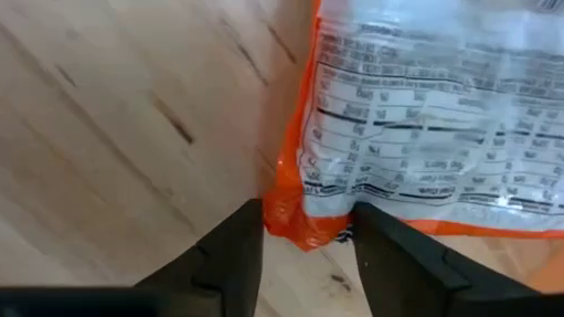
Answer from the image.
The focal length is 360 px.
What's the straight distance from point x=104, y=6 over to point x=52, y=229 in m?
About 0.059 m
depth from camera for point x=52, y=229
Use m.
About 0.094 m
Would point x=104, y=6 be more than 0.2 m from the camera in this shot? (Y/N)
N
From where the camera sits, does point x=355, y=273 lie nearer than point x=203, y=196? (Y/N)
N
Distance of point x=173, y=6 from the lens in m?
About 0.089 m
